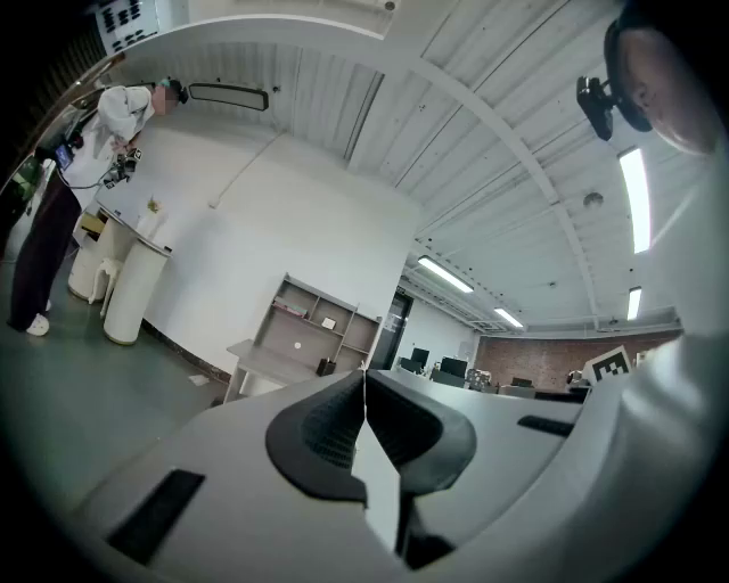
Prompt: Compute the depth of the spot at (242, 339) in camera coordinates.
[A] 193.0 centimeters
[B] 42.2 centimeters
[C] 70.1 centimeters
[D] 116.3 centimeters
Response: [D] 116.3 centimeters

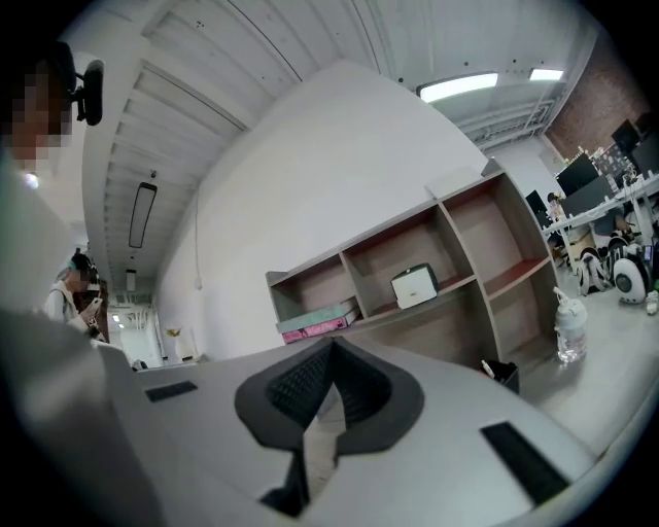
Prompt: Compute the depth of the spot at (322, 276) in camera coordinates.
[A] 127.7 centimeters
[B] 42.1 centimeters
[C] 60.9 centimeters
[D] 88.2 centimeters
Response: [C] 60.9 centimeters

